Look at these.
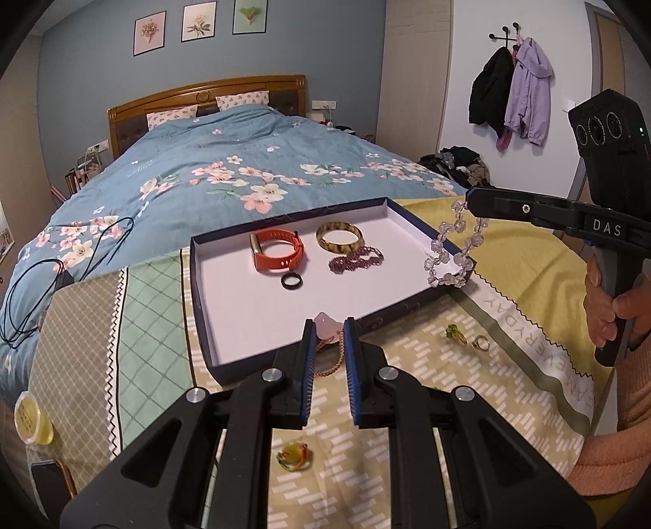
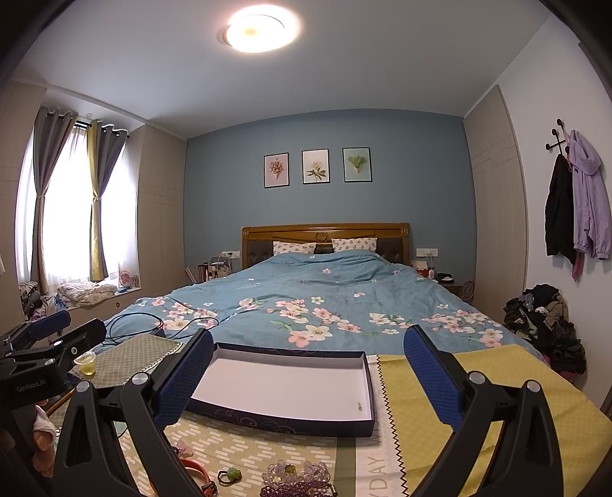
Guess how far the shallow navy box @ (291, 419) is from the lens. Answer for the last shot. 23.5 cm, roughly.
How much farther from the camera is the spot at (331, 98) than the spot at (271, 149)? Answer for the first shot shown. Around 104.0 cm deeper.
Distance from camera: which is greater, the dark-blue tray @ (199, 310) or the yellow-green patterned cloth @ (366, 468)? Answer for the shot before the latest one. The dark-blue tray is further away.
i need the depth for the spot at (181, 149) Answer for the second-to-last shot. 91.0 cm.
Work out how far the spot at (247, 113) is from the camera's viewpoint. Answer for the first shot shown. Looks like 154.7 cm.
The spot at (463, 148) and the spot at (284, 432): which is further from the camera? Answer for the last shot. The spot at (463, 148) sits farther back.
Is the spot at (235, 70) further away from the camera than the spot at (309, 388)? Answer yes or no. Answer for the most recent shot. Yes
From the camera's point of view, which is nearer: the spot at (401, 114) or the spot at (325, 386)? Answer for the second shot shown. Looks like the spot at (325, 386).
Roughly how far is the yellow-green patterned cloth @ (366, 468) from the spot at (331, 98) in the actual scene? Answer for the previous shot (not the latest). ~263.1 cm
